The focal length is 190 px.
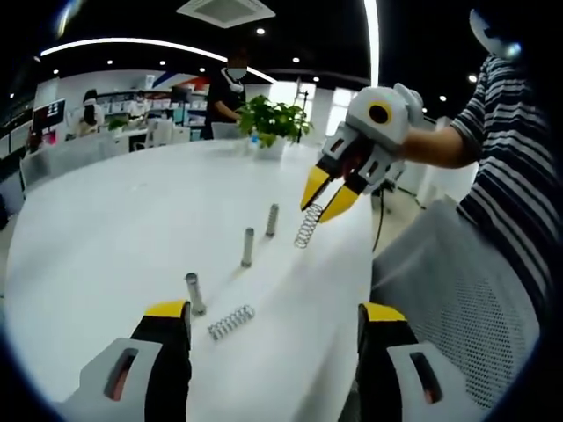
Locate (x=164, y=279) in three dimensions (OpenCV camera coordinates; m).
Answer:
(-0.146, 0.079, 0.197)

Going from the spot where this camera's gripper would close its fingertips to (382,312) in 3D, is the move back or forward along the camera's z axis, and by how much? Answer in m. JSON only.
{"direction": "back", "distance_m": 0.031}

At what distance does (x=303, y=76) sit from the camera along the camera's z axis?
3.833m

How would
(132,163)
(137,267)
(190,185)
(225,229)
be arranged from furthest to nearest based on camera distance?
(132,163) > (190,185) > (225,229) > (137,267)

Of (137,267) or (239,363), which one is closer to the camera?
(239,363)

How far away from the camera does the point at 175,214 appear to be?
32.9 centimetres

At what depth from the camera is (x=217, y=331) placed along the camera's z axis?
15.1 centimetres

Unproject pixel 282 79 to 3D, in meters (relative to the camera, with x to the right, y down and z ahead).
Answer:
(0.108, -3.878, 4.201)

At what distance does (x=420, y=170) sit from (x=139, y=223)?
5.142m

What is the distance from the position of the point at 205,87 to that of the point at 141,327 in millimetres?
5539

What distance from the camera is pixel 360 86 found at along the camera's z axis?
3.433 meters

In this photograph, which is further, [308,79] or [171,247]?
[308,79]

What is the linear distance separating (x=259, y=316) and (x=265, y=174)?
21.29 inches

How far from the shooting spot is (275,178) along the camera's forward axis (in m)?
0.627

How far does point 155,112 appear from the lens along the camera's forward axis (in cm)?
311.1

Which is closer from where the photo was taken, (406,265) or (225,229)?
(406,265)

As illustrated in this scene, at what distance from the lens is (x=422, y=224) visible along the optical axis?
9.31 inches

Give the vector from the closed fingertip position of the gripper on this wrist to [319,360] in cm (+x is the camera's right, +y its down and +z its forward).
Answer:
(3.8, 8.5, 2.9)

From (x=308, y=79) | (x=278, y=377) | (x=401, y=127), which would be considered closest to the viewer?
(x=278, y=377)

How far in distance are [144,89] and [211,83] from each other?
359.7cm

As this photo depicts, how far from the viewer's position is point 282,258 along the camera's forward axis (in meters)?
0.280

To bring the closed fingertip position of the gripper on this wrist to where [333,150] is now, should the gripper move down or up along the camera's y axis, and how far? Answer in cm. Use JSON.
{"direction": "up", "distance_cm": 13.7}

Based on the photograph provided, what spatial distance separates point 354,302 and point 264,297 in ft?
0.397

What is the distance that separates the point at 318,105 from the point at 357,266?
493.1 centimetres

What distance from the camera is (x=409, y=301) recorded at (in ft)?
0.624

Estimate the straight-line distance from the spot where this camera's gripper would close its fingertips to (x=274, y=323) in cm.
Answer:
8.6

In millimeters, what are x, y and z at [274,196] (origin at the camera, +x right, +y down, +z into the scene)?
(-11, -55, 486)
